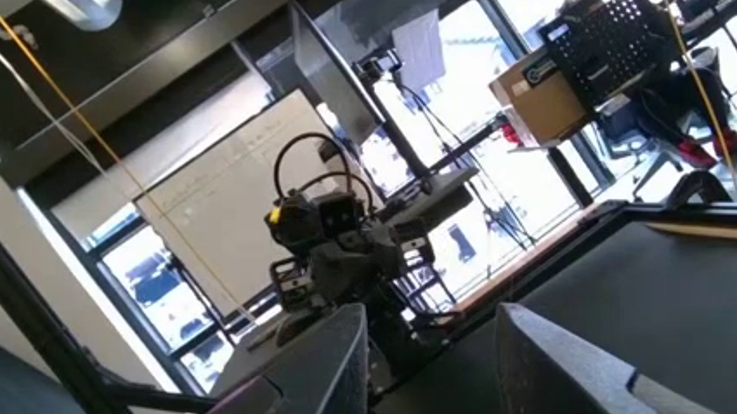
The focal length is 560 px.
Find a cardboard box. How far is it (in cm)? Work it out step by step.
Position in the image: (534, 94)
Edges: (513, 64), (563, 139)
Span in pixels = √((563 - 513)² + (139 - 64)²) = 90 px
Real span ≈ 38.5 cm
Depth = focal length · real span / span in pixels = 560 · 38.5 / 90 = 239.6 cm
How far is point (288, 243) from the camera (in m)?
0.676
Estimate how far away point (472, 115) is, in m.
3.782
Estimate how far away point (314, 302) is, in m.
0.615
